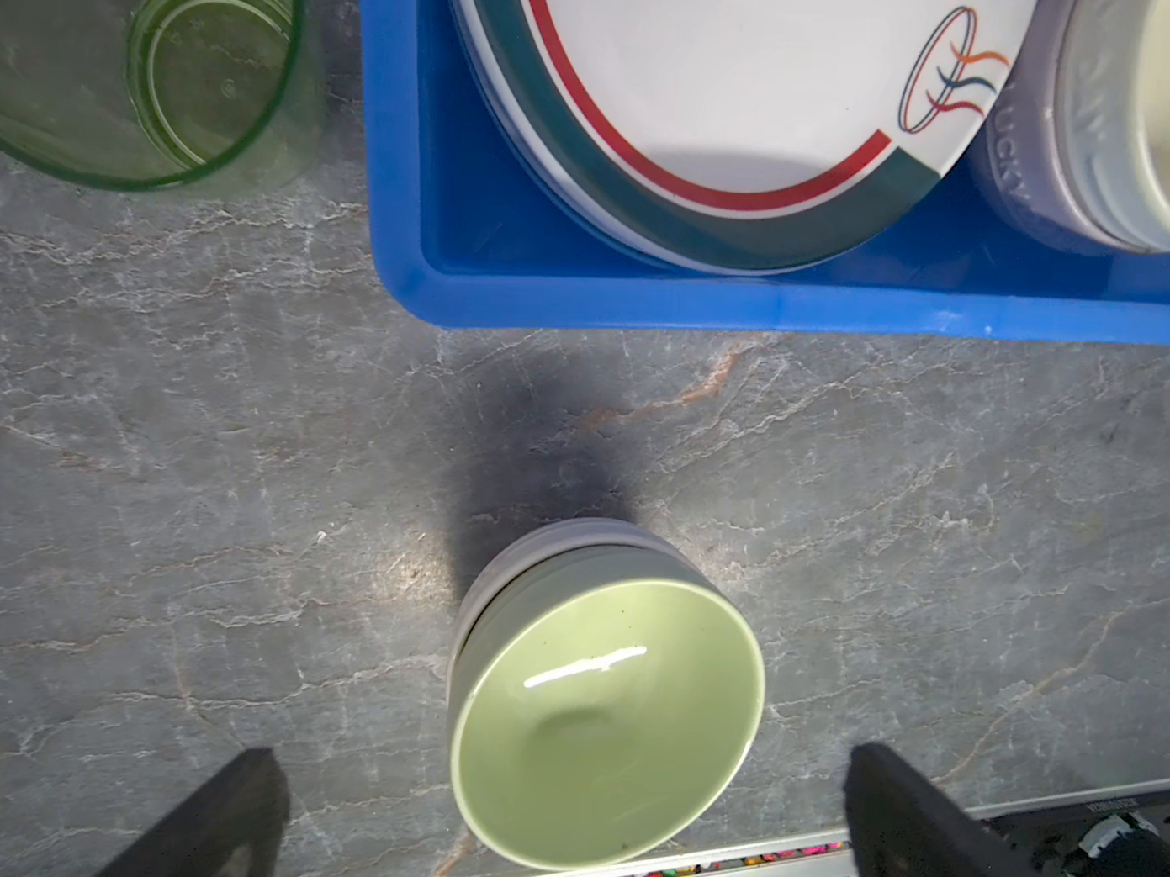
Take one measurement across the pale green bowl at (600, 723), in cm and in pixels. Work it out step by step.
True span: about 12.3 cm
Edges: (605, 519), (605, 863)
Span in the image = 863 - 519 = 344 px
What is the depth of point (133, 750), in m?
0.26
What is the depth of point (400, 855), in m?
0.30
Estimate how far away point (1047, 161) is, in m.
0.19
